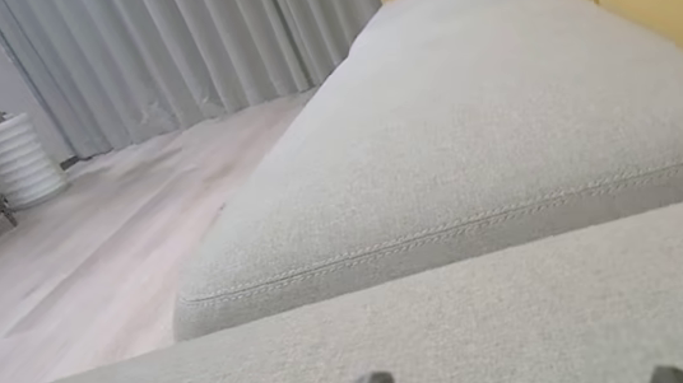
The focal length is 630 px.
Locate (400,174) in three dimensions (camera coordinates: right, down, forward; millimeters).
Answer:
(50, -15, 555)

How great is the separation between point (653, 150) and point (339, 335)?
0.30 metres

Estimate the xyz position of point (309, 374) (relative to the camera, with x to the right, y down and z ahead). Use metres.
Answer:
(-0.015, 0.076, 0.267)

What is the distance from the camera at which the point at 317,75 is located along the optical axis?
374.3 cm

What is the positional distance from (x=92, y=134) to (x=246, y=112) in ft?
3.10

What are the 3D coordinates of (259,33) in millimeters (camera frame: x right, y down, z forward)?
(-389, -791, 3740)

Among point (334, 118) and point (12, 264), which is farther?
point (12, 264)

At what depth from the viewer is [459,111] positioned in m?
0.64

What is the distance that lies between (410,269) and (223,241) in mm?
188

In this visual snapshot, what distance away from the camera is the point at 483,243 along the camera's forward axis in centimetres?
47.3

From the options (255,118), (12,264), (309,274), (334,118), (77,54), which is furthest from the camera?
(77,54)

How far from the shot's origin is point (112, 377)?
13.88 inches

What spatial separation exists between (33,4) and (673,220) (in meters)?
4.07

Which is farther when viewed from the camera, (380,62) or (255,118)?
(255,118)

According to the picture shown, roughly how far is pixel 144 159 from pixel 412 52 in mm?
2624

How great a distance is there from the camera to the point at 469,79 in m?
0.75

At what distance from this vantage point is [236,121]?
11.746ft

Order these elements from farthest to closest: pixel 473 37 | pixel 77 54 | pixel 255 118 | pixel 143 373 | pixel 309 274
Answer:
pixel 77 54 > pixel 255 118 > pixel 473 37 > pixel 309 274 > pixel 143 373

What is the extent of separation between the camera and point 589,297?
241 millimetres

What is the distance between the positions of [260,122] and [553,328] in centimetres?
309.9

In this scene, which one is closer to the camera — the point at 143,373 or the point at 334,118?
the point at 143,373

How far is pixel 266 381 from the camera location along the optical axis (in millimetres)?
277

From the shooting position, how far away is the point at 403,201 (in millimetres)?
522
